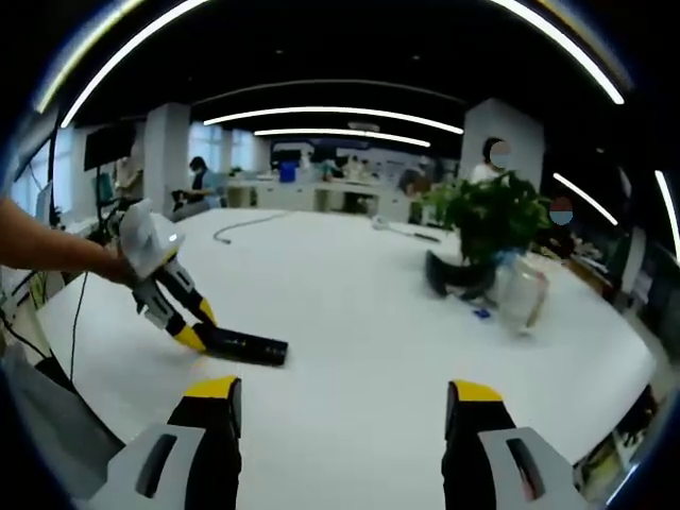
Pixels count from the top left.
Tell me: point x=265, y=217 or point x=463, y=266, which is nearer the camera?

Point x=463, y=266

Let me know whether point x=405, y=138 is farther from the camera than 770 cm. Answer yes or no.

No

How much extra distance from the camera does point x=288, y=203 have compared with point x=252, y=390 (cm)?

Approx. 223.6 cm

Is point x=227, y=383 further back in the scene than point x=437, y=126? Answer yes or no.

No

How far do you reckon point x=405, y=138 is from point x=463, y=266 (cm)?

Approx. 386.9 cm

